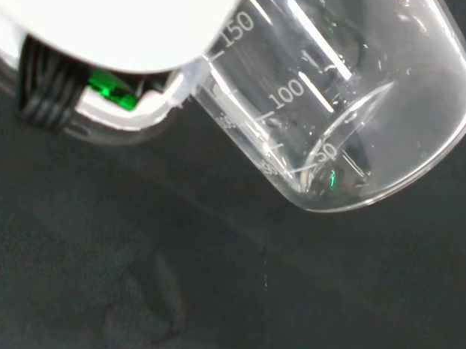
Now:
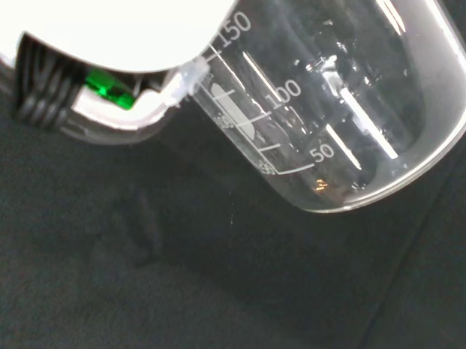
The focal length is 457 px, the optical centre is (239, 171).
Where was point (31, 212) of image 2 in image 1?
[35, 281]
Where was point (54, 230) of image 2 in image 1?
[60, 300]
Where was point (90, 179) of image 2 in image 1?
[100, 240]
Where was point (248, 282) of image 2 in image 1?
out of view
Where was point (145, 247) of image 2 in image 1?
[165, 318]
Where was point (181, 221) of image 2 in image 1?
[206, 285]
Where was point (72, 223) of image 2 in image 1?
[81, 291]
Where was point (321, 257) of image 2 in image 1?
[381, 326]
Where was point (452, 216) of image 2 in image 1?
out of view
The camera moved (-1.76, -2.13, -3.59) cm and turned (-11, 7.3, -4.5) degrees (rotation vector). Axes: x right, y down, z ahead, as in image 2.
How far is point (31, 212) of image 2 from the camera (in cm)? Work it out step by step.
Same point in image 1: (35, 281)
Lens distortion: small
Corrected for the turn = (35, 281) rotated by (11, -7.3, 4.5) degrees = (-38, 176)
Parallax in x = -38 − 31 = -69 px
Pixels from centre = -38 − 239 = -277 px
Depth = (focal length × move right − pixels from centre × move ahead) ÷ parallax = (457 × (-1.76) − (-277) × (-3.59)) ÷ (-69) = (-804.32 − 994.43) ÷ (-69) = -1798.75 ÷ (-69) = 26.1 cm
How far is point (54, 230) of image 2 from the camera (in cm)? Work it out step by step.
Same point in image 1: (60, 300)
Lens distortion: small
Corrected for the turn = (60, 300) rotated by (11, -7.3, 4.5) degrees = (-10, 197)
Parallax in x = -10 − 54 = -64 px
Pixels from centre = -10 − 239 = -249 px
Depth = (focal length × move right − pixels from centre × move ahead) ÷ parallax = (457 × (-1.76) − (-249) × (-3.59)) ÷ (-64) = (-804.32 − 893.91) ÷ (-64) = -1698.23 ÷ (-64) = 26.5 cm
